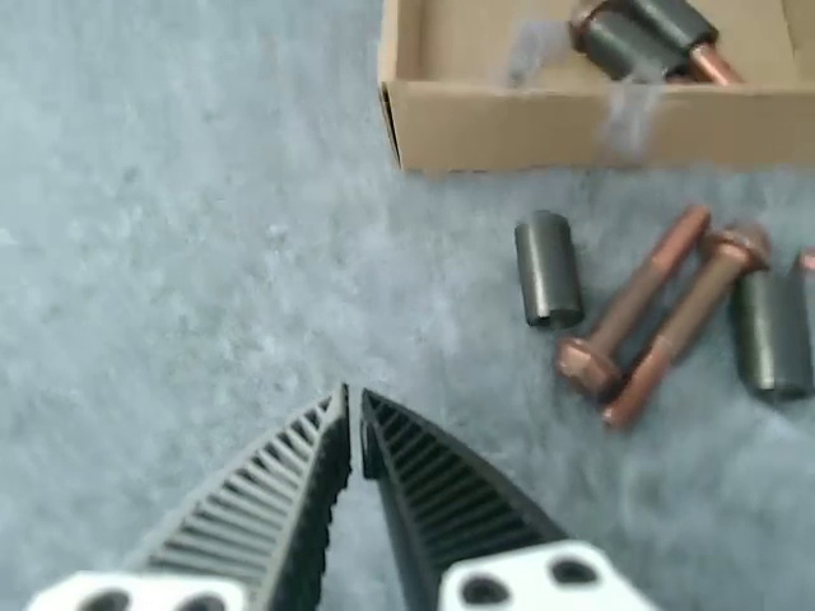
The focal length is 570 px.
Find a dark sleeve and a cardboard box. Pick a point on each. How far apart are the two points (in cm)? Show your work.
Dark sleeve: at (548, 269), depth ≈ 17.4 cm
Cardboard box: at (572, 125), depth ≈ 18.8 cm
Difference across the image ≈ 4.9 cm
Depth difference = 18.8 − 17.4 = 1.4 cm
Straight-line distance = √(difference across the image² + depth difference²) = √(4.9² + 1.4²) = 5.1 cm
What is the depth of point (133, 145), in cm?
22.8
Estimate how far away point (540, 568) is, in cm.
7.4
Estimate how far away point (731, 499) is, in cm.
15.7
